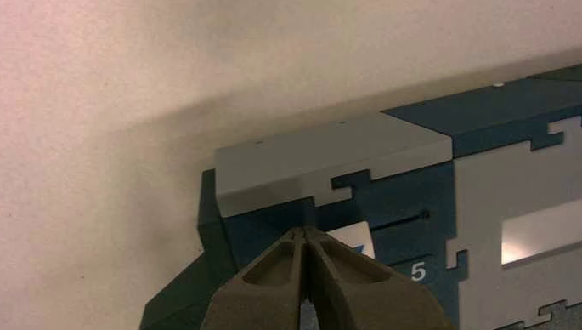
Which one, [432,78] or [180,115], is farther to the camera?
[432,78]

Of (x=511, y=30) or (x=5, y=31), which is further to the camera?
(x=511, y=30)

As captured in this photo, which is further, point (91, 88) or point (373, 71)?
point (373, 71)

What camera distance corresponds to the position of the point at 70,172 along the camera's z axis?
20.8 cm

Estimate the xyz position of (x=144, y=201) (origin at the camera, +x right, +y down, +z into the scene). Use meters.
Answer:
(-0.089, 0.022, 0.220)

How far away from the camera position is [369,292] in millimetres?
84

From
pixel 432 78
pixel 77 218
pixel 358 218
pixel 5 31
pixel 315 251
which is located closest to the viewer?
pixel 315 251

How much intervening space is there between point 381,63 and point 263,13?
77 millimetres

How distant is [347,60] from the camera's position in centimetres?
22.3

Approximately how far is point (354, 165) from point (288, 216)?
3.3cm

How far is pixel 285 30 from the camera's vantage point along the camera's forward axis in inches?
8.32

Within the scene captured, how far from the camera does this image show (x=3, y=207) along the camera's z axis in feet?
0.675

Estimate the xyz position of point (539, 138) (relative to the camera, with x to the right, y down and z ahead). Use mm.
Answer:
(108, -12, 163)

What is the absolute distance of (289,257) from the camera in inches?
4.30

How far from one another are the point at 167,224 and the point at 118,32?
0.373 feet

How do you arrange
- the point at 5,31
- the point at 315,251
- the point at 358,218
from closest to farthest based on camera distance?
the point at 315,251 < the point at 358,218 < the point at 5,31

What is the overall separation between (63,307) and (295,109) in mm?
195

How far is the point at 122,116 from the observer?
0.206 m

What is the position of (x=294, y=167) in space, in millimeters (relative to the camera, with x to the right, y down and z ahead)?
(1, 1, 152)

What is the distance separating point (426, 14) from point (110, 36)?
18.1 centimetres

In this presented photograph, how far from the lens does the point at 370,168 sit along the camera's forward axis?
149 millimetres

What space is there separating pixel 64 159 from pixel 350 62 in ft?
0.576

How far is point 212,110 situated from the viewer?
0.215 meters
